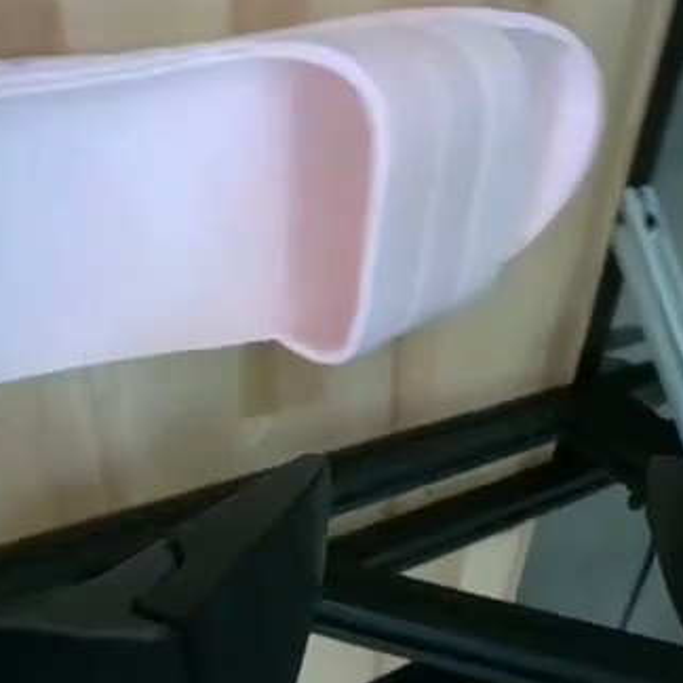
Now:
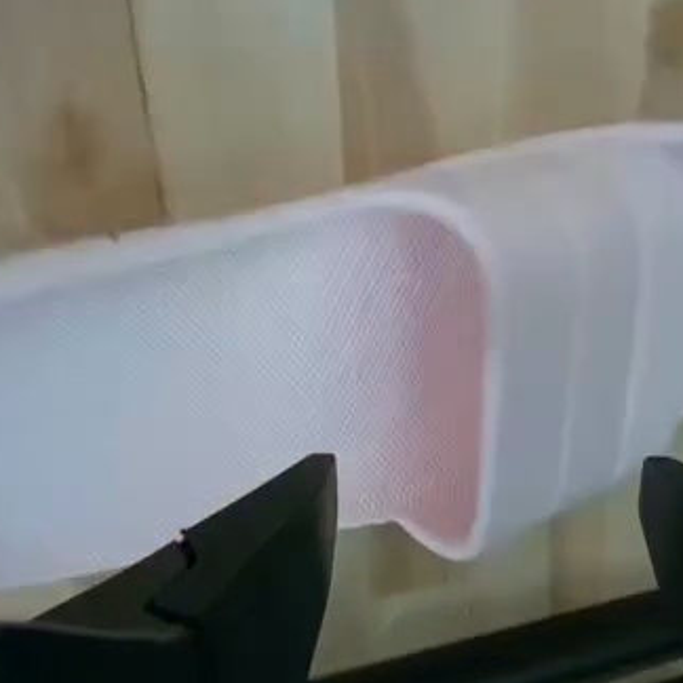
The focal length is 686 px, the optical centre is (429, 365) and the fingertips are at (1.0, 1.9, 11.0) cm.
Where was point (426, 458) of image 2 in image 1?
[307, 279]
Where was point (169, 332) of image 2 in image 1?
[76, 153]
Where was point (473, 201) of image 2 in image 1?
[362, 59]
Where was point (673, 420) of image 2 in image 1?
[497, 260]
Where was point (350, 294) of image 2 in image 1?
[248, 132]
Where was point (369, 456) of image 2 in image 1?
[256, 277]
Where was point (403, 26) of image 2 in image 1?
out of view
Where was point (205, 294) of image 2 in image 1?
[113, 121]
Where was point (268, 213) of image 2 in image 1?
[173, 52]
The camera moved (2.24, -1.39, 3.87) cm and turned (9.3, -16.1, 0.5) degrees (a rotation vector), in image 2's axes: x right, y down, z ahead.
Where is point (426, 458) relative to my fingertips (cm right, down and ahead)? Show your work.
Match in image 1: (307, 279)
Lens distortion: small
With the camera's turn undone = (307, 279) rotated by (-9.3, 16.1, -0.5) degrees = (502, 392)
Disparity in x = 502 - 426 = 76 px
Pixels from centre = 502 - 429 = 73 px
Depth = (focal length * move right - pixels from centre * move ahead) / disparity = (686 * 2.24 - 73 * 3.87) / 76 = (1536.64 - 282.51) / 76 = 1254.13 / 76 = 16.5 cm
Right of the camera = (x - centre x) * depth / focal length = (426 - 429) * 16.5 / 686 = -0.1 cm
Down from the camera = (y - centre y) * depth / focal length = (458 - 365) * 16.5 / 686 = 2.2 cm
From the fingertips = (right, down, depth) - fingertips = (-0.1, 2.2, 16.5) - (1.0, 1.9, 11.0) = (-1.1, 0.3, 5.5) cm
Between the fingers? no
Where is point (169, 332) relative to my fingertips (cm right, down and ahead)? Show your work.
Match in image 1: (76, 153)
Lens distortion: small
With the camera's turn undone = (76, 153) rotated by (-9.3, 16.1, -0.5) degrees = (301, 286)
Disparity in x = 301 - 169 = 132 px
Pixels from centre = 301 - 429 = -128 px
Depth = (focal length * move right - pixels from centre * move ahead) / disparity = (686 * 2.24 - (-128) * 3.87) / 132 = (1536.64 - (-495.36)) / 132 = 2032 / 132 = 15.4 cm
Right of the camera = (x - centre x) * depth / focal length = (169 - 429) * 15.4 / 686 = -5.8 cm
Down from the camera = (y - centre y) * depth / focal length = (332 - 365) * 15.4 / 686 = -0.7 cm
From the fingertips = (right, down, depth) - fingertips = (-5.8, -0.7, 15.4) - (1.0, 1.9, 11.0) = (-6.8, -2.6, 4.4) cm
Between the fingers? no
